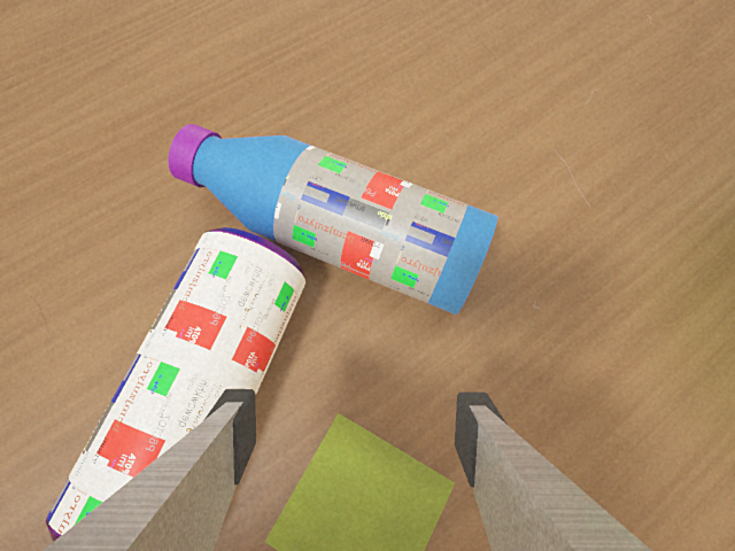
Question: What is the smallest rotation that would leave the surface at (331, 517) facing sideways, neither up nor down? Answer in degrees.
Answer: 90

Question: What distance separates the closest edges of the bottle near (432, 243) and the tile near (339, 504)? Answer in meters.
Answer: 0.07

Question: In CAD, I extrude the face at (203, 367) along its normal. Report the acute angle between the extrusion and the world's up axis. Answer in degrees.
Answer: 21

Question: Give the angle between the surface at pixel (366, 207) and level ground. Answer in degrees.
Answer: 12

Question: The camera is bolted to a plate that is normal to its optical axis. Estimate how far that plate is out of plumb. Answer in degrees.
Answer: 69

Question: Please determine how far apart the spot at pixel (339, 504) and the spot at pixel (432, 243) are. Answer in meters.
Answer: 0.12

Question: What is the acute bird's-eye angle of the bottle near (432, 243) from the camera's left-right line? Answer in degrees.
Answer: 23

